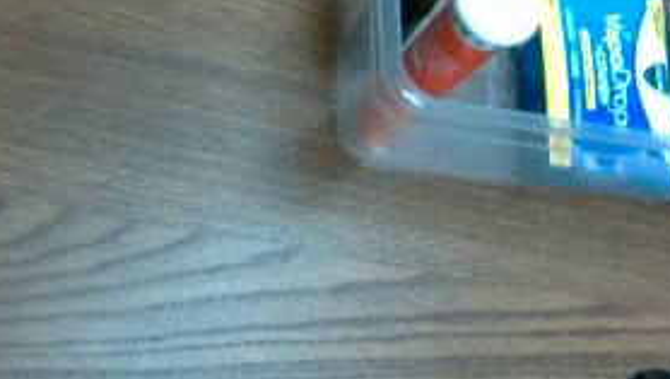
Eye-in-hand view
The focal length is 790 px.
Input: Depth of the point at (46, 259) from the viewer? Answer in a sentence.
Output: Looking through the camera, the point at (46, 259) is about 35.3 centimetres away.
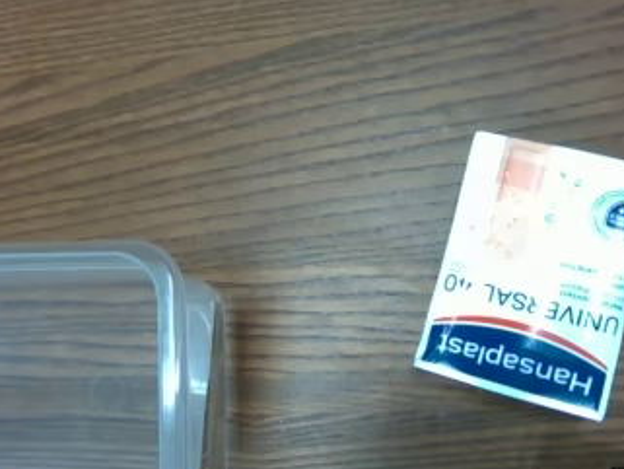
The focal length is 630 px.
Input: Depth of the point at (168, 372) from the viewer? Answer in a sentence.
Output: Looking through the camera, the point at (168, 372) is about 22.3 centimetres away.
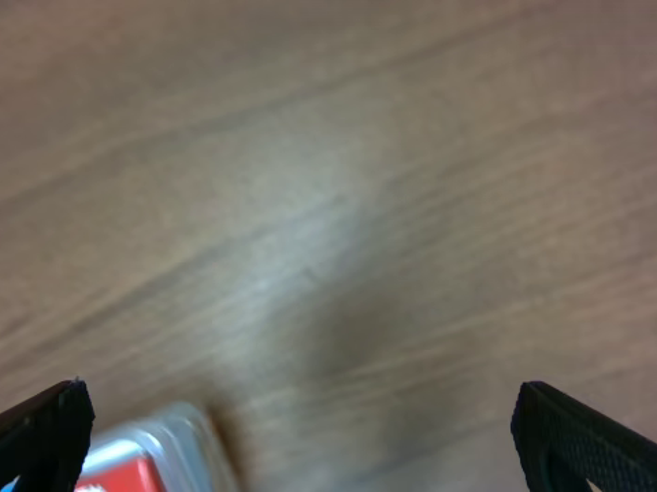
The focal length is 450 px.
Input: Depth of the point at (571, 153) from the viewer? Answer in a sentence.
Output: Looking through the camera, the point at (571, 153) is about 34.3 centimetres away.
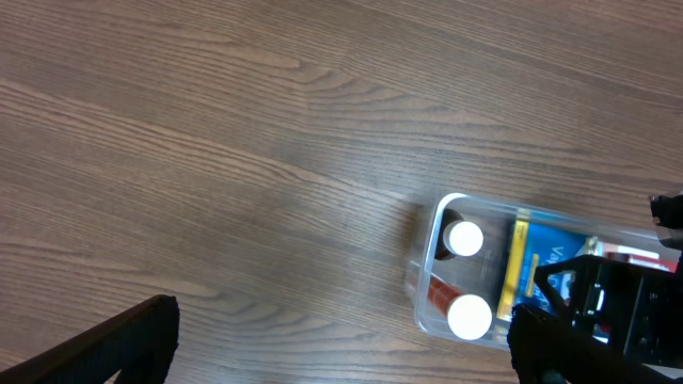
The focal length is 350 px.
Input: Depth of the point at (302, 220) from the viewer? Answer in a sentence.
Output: Looking through the camera, the point at (302, 220) is about 40.1 centimetres away.
